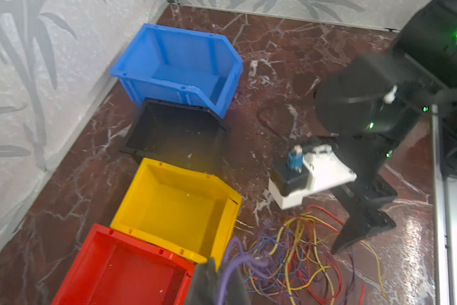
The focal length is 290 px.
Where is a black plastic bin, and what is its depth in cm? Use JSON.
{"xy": [176, 134], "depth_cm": 62.5}
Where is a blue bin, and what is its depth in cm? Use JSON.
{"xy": [182, 66], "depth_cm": 73.5}
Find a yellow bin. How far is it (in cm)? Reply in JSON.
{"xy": [179, 207], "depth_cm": 53.4}
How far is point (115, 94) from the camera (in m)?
0.720
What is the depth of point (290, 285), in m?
0.444
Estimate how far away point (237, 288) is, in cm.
7.9
